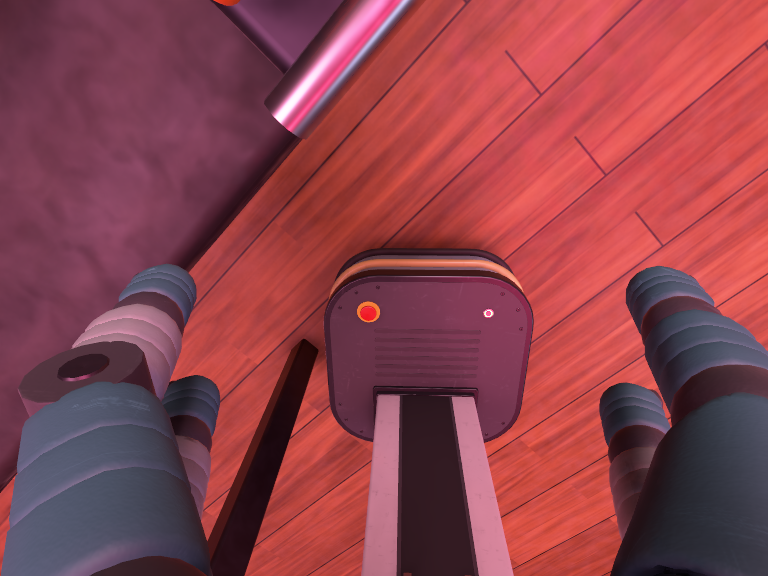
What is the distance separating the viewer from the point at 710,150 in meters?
0.96

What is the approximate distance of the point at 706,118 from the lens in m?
0.93

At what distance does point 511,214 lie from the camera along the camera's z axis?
3.411 ft

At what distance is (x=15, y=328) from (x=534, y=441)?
1335 millimetres

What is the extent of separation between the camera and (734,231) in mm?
1033

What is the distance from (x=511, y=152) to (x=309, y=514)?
133.1 centimetres

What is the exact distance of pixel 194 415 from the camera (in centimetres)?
12.0

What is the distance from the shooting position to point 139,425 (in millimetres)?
62

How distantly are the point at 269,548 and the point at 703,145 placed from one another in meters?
1.81

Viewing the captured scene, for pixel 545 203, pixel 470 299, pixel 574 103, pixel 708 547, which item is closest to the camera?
pixel 708 547

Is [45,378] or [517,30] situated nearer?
[45,378]

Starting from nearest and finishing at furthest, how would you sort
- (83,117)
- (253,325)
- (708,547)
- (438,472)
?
(708,547)
(83,117)
(438,472)
(253,325)

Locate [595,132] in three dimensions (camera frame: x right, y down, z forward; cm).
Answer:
(46.6, -34.3, 95.6)

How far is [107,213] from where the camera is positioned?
243 millimetres

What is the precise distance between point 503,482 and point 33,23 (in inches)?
59.85

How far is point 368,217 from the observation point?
105.8cm

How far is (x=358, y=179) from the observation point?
3.351 feet

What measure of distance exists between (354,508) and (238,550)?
895 mm

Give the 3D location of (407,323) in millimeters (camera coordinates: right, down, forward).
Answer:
(49, 73, 896)

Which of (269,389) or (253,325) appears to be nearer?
(253,325)

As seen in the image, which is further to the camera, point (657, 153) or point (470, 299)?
point (657, 153)

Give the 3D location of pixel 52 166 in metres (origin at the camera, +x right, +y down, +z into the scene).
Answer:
(-0.179, -0.065, 0.234)

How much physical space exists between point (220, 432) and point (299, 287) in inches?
23.11
